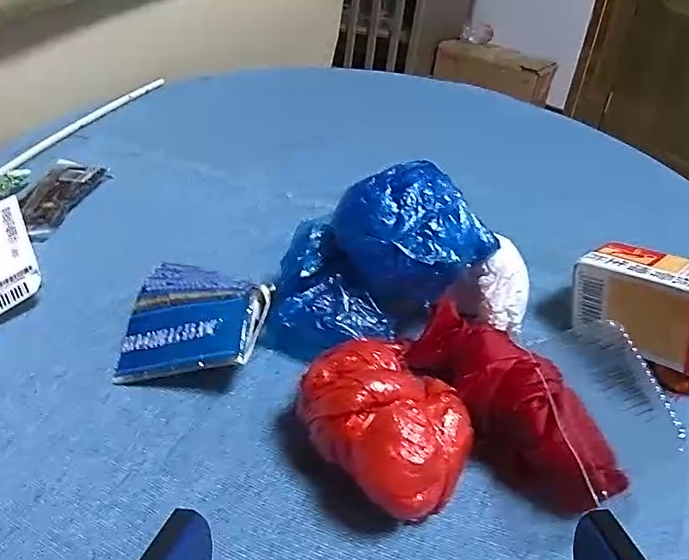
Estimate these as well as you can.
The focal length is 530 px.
How far is point (163, 358) from me, looking through this camera?
=> Roughly 0.227 m.
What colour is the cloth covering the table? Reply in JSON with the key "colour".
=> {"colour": "blue"}
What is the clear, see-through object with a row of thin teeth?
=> A clear plastic comb
depth of the spot seen at (562, 147)
=> Roughly 0.541 m.
Estimate depth: point (12, 465).
=> It's about 0.188 m away.
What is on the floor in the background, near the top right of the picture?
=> It is a brown cardboard box.
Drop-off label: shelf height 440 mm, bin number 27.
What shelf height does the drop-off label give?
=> The label gives a shelf height of 440 mm.
